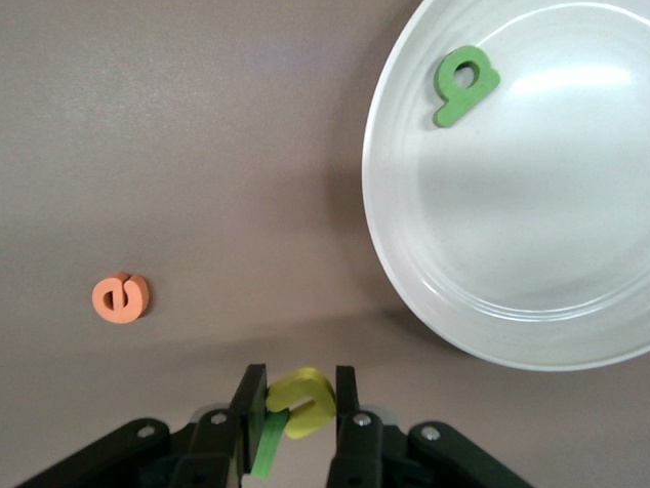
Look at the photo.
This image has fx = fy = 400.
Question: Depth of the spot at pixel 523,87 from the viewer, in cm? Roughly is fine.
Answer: 18 centimeters

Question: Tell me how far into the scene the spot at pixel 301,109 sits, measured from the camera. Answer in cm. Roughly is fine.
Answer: 19 centimeters

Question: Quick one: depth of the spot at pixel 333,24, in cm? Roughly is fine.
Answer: 18 centimeters

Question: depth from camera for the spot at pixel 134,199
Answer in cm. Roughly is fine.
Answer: 19 centimeters

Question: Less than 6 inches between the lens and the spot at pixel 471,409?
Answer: nope

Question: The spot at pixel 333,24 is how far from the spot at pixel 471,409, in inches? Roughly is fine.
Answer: 9 inches

